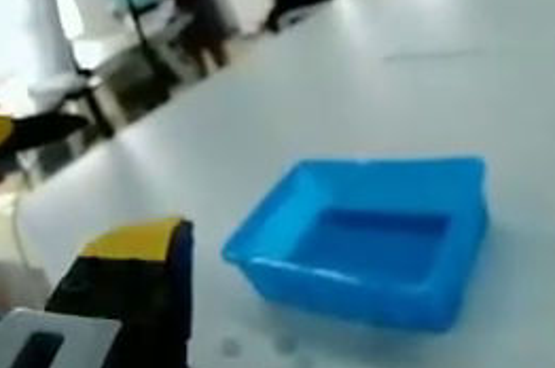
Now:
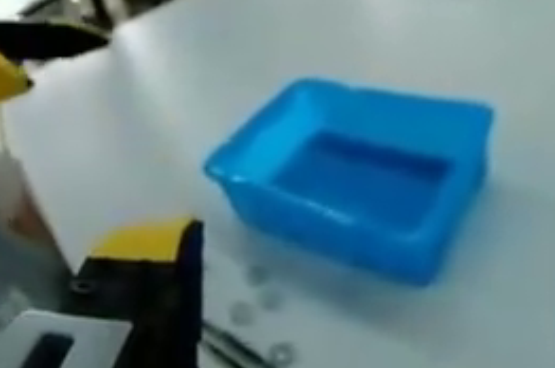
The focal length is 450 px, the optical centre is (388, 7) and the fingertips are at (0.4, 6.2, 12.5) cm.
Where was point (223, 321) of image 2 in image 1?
out of view
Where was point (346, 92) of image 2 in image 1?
[346, 166]
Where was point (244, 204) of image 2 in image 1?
[265, 282]
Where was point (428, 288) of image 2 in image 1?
[446, 336]
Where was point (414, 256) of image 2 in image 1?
[427, 307]
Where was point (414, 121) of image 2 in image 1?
[412, 183]
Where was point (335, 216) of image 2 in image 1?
[349, 280]
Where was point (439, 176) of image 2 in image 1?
[442, 230]
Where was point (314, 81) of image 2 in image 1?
[314, 161]
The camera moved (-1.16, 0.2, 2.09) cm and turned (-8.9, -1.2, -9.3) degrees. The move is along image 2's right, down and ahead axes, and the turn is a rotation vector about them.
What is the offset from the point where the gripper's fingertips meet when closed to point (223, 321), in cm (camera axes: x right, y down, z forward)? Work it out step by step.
Match in image 1: out of view, so can't triangulate
Estimated depth ≈ 20.7 cm
Right of the camera ≈ -9.8 cm
Down from the camera ≈ 18.7 cm
Offset = (right, down, depth) - fingertips = (-9.8, 18.7, 20.7) - (0.4, 6.2, 12.5) = (-10.2, 12.5, 8.2) cm
Between the fingers? no
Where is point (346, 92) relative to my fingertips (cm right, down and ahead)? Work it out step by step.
Match in image 1: (346, 166)
Lens distortion: too large to triangulate
Estimated depth ≈ 34.2 cm
Right of the camera = (x - centre x) * depth / focal length = (346 - 388) * 34.2 / 450 = -3.2 cm
Down from the camera = (y - centre y) * depth / focal length = (92 - 7) * 34.2 / 450 = 6.5 cm
Offset = (right, down, depth) - fingertips = (-3.2, 6.5, 34.2) - (0.4, 6.2, 12.5) = (-3.6, 0.3, 21.7) cm
Between the fingers? no
